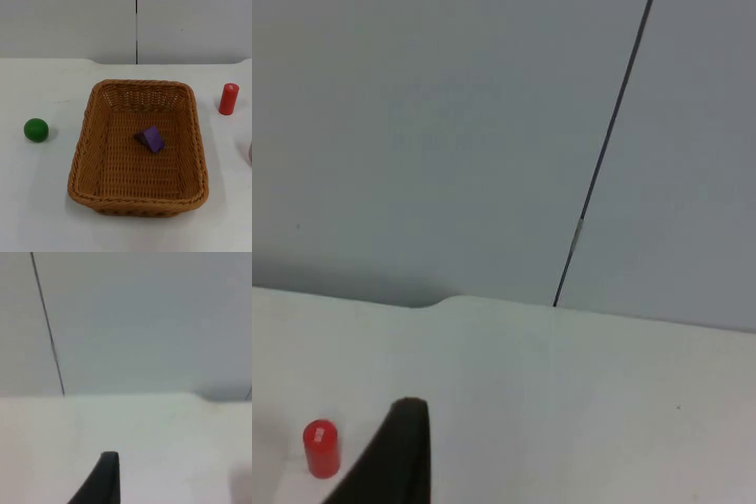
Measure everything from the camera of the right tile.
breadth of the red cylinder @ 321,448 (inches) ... 1.1
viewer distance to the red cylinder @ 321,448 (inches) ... 21.5
